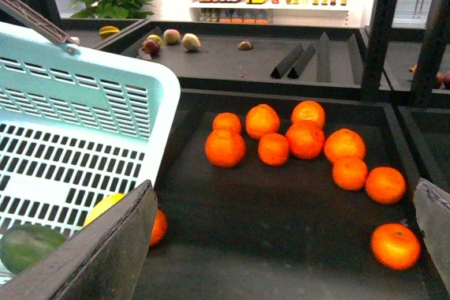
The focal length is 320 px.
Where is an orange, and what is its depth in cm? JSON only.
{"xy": [386, 184], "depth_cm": 63.9}
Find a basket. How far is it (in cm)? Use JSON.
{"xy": [87, 114], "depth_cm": 45.0}
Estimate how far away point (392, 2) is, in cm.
76.8
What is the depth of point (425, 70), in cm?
82.2
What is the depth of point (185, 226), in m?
0.554
